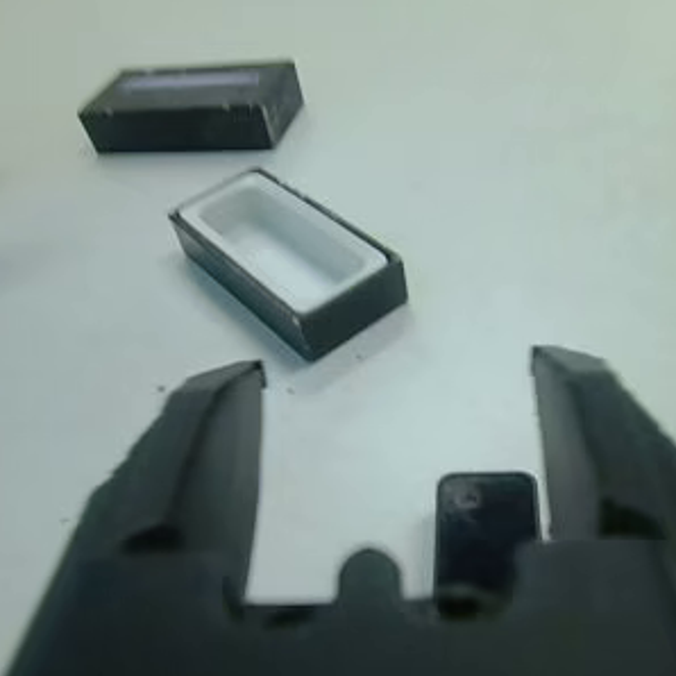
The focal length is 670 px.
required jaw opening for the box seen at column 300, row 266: 2.1 in
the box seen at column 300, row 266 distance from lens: 11.3 in
